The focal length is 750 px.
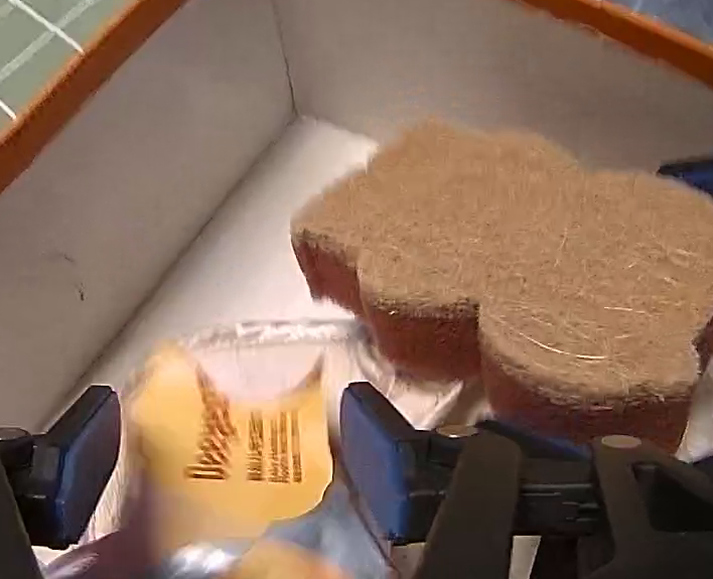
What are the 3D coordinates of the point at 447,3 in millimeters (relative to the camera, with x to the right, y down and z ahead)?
(30, -87, 220)

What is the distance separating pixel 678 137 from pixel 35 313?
0.208m

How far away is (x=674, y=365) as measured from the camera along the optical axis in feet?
0.500

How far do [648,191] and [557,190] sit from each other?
0.97 inches

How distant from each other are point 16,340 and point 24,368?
0.014 meters

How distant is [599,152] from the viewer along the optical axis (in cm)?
23.6

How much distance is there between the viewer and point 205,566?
124 mm

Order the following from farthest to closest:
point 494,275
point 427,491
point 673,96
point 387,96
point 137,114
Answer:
point 387,96, point 137,114, point 673,96, point 494,275, point 427,491

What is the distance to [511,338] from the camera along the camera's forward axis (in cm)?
16.4

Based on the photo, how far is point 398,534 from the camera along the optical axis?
108mm

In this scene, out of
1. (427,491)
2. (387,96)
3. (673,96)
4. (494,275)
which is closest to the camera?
(427,491)

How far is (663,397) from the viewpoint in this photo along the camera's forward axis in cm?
15.0

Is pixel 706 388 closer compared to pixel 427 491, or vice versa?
pixel 427 491

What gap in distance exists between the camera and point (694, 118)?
0.199m

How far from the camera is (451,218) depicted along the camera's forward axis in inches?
7.53

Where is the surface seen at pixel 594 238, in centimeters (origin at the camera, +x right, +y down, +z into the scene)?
(5.9, -1.2, 17.9)

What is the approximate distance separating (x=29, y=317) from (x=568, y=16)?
0.189m

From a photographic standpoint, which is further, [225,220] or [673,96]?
[225,220]

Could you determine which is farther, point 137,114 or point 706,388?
point 706,388

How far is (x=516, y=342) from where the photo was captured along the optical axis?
0.163m

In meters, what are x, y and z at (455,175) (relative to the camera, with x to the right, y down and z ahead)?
(0.027, -0.030, 0.201)

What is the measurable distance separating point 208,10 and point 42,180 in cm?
8.0

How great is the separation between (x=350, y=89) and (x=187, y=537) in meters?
0.204
